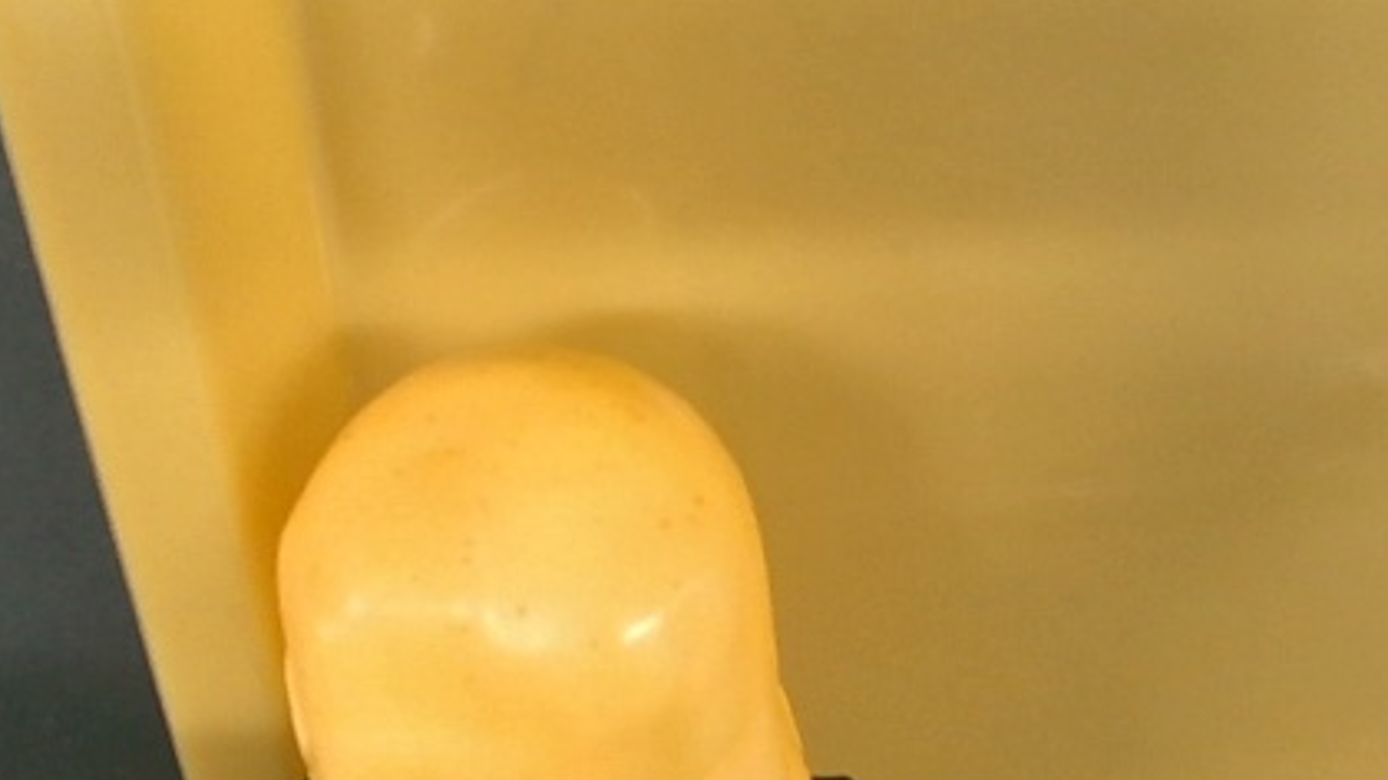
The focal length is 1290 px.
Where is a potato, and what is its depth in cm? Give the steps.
Position in the image: (553, 748)
Edges: (312, 775), (778, 679)
Size in pixels = √((778 − 312)² + (775 − 679)²) = 476 px
Actual size ≈ 5.0 cm
Depth = focal length × actual size / size in pixels = 1290 × 5.0 / 476 = 13.6 cm
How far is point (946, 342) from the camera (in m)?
0.167
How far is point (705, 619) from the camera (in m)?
0.124
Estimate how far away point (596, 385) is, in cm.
12.9
